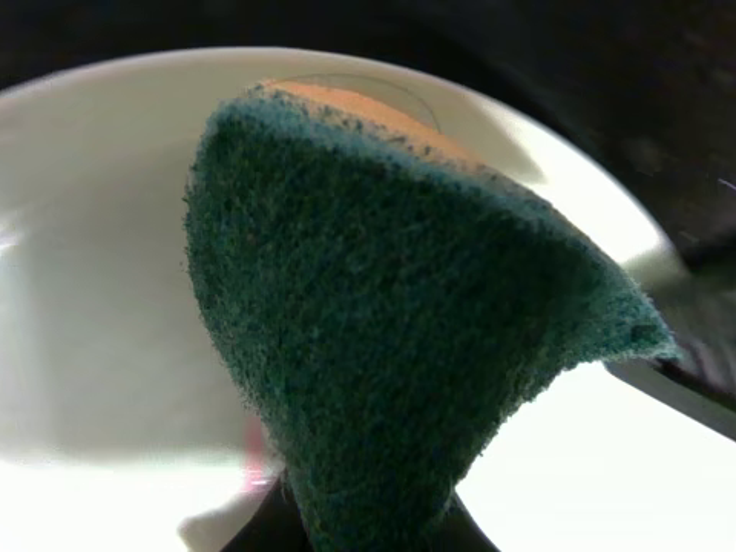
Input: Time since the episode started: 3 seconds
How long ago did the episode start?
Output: The episode started 3 seconds ago.
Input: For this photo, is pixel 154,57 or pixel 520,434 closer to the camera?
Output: The nearer one is pixel 154,57.
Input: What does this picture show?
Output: A gripper holds a green and orange sponge over a white, rounded dish against a dark background.
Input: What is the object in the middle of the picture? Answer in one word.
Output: Sponge
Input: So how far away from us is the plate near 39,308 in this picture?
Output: The depth is 9.7 centimeters.
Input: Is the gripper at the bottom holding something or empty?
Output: Holding something
